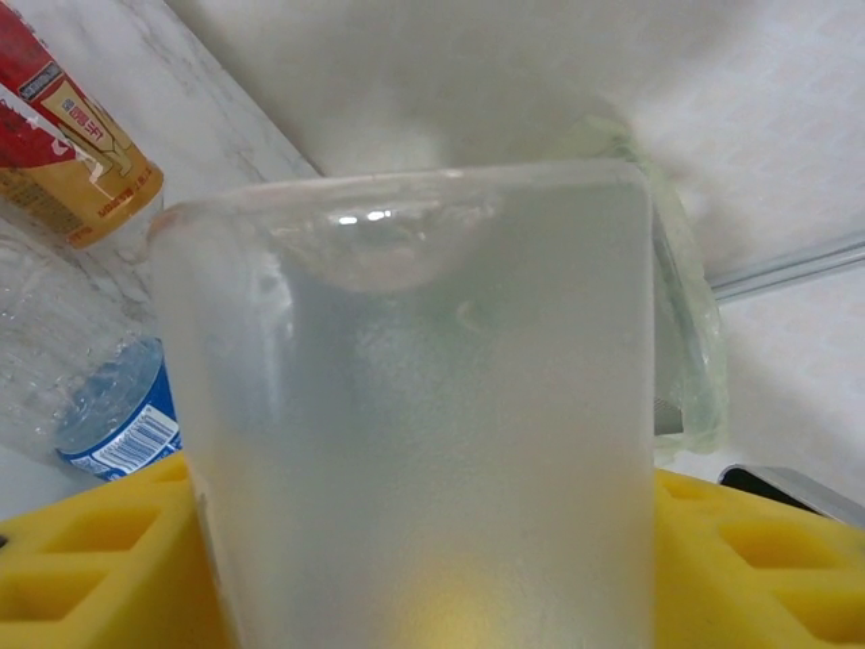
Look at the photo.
(1) If the frosted bottle at pixel (419, 377) gets picked up only if it is not closer to the camera than the red-and-gold labelled bottle at pixel (68, 134), does the frosted bottle at pixel (419, 377) get picked up?
A) no
B) yes
Solution: A
(2) Calling sorted(objects, key=lambda o: o.y) on pixel coordinates with y pointing down, which is first, the frosted bottle at pixel (419, 377) or the red-and-gold labelled bottle at pixel (68, 134)?
A) the red-and-gold labelled bottle
B) the frosted bottle
Solution: A
(3) If this photo were rotated 180 degrees, would the red-and-gold labelled bottle at pixel (68, 134) end up to the right or left of the frosted bottle at pixel (419, 377)?
A) right
B) left
Solution: A
(4) If I tell the robot to shift its gripper rightward in the camera frame, will that help it reach the red-and-gold labelled bottle at pixel (68, 134)?
A) yes
B) no
Solution: B
